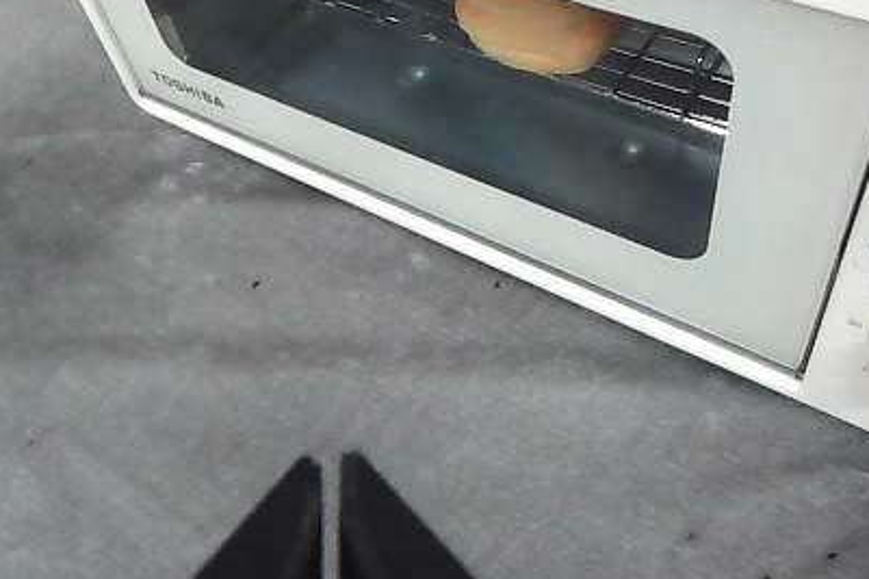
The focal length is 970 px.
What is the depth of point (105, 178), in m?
0.472
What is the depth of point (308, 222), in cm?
42.8
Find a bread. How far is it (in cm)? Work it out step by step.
Location: (534, 27)
Edge pixels: (456, 11), (604, 52)
Size in the image = sqrt((604 - 456)^2 + (52 - 11)^2) = 154 px
Real size ≈ 4.9 cm
Distance from the camera = focal length * real size / size in the image = 970 * 4.9 / 154 = 30.9 cm
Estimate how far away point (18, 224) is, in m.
0.466
